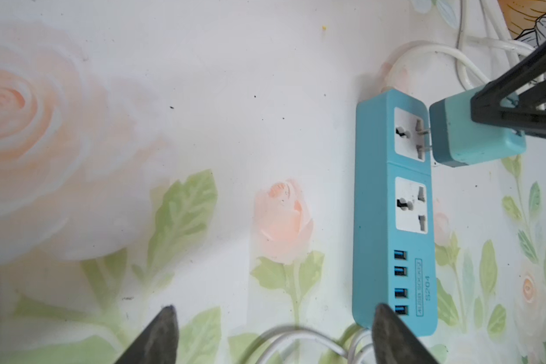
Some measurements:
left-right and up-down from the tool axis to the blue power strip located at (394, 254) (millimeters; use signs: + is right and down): [+77, +54]
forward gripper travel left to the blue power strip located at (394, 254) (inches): 3.3
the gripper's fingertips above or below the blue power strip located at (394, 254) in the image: below
